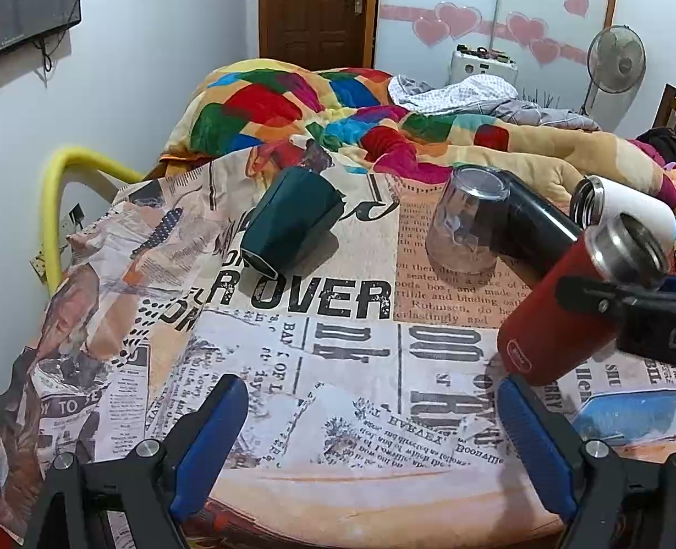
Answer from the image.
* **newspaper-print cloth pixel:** (317,362)
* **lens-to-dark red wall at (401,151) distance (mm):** Not visible.
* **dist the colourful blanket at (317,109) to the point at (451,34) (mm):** 1516
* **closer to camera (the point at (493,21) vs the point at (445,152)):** point at (445,152)
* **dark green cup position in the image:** (290,230)
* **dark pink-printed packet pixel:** Not found.
